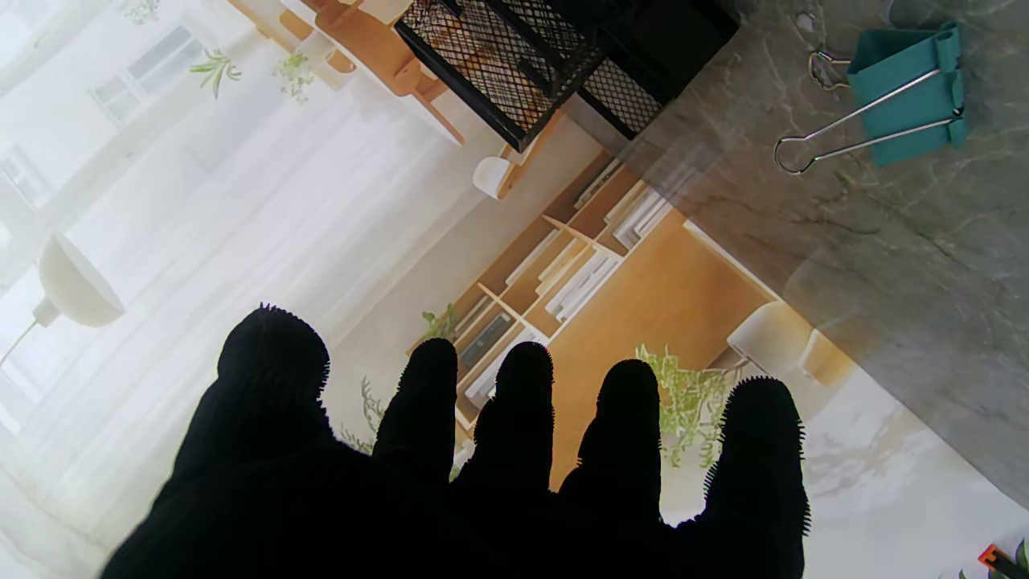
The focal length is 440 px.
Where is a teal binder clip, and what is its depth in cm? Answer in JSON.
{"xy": [905, 83], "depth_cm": 14.4}
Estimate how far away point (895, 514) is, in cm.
47.4
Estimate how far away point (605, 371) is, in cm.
50.5
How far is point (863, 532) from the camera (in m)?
0.476
